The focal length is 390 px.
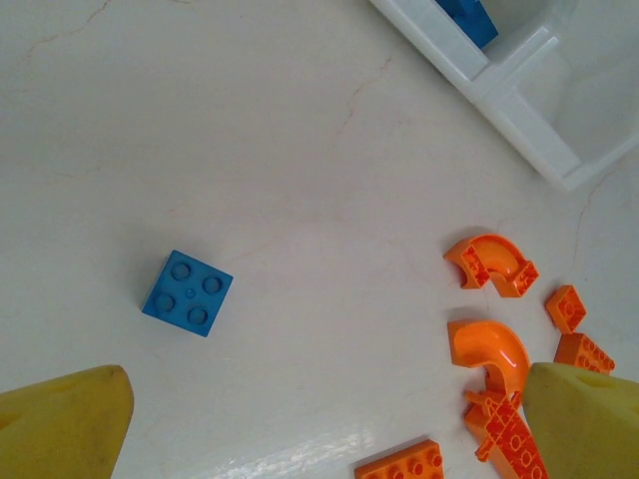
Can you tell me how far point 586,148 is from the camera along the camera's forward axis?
337mm

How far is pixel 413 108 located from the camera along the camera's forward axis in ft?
1.019

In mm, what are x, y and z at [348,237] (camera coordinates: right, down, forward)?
(20, -1, 269)

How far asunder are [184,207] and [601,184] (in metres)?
0.426

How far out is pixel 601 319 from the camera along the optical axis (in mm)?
384

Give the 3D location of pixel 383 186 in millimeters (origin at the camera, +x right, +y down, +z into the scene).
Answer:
(47, -39, 288)

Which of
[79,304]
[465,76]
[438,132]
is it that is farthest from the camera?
[438,132]

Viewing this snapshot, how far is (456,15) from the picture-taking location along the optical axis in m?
0.298

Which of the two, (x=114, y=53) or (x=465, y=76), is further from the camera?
(x=465, y=76)

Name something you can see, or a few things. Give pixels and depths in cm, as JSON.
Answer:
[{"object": "worktop", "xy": [250, 120], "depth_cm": 24.8}, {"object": "blue brick", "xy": [188, 292], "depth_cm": 18.1}, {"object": "orange-red bricks", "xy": [489, 264], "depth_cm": 31.0}]

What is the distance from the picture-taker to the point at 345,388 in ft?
0.830

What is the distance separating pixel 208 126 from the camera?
236 mm

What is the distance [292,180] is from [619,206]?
1.264 feet

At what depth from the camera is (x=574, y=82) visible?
40.2 cm

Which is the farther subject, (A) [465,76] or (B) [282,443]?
(A) [465,76]

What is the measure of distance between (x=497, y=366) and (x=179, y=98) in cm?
28.7

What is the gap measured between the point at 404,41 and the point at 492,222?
16.6 cm

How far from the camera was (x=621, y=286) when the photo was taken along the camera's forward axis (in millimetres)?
406
